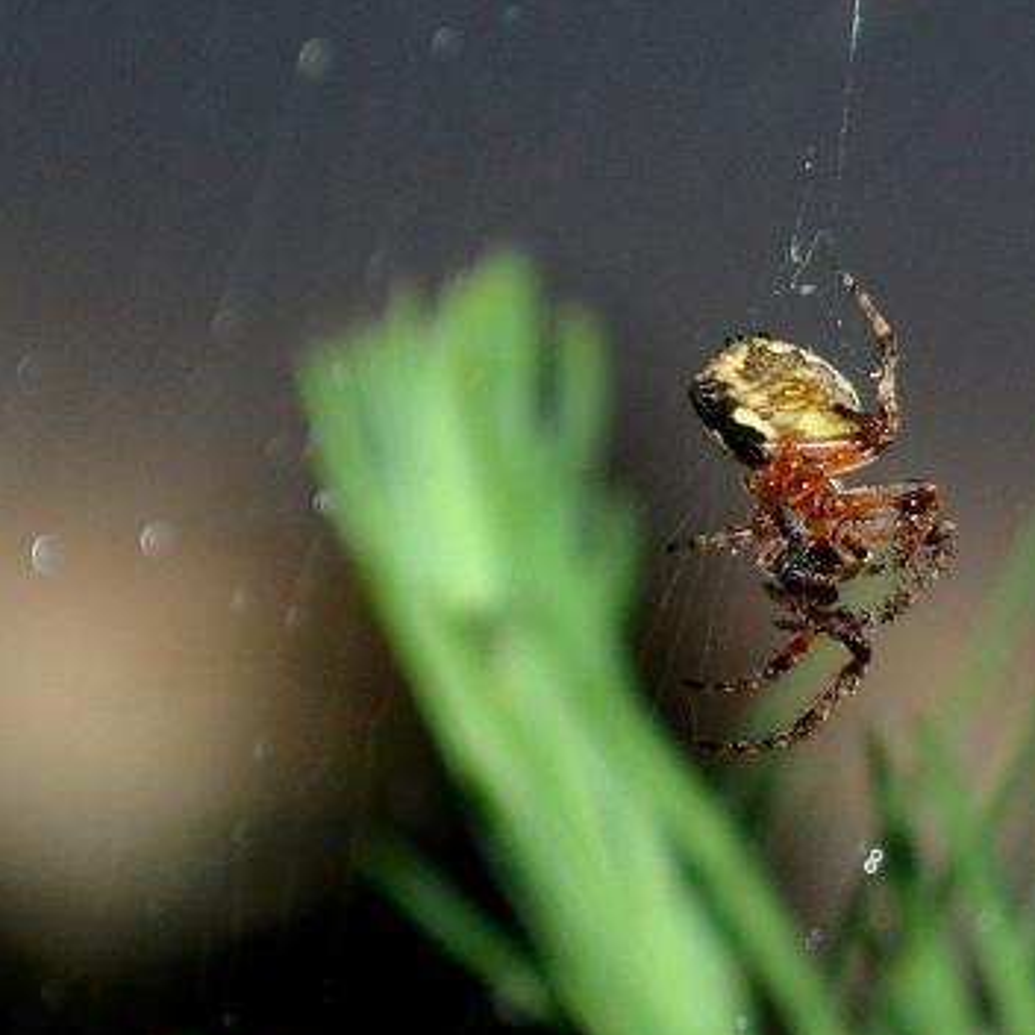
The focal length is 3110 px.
Estimate the distance from the camera to the spider near (815,507). Give it in cm.
I'd estimate 9.8 centimeters.
How much jaw opening does the spider near (815,507) require in cm?
Roughly 0.8 centimeters.
Length of the spider near (815,507) in cm?
I'd say 1.4 centimeters.
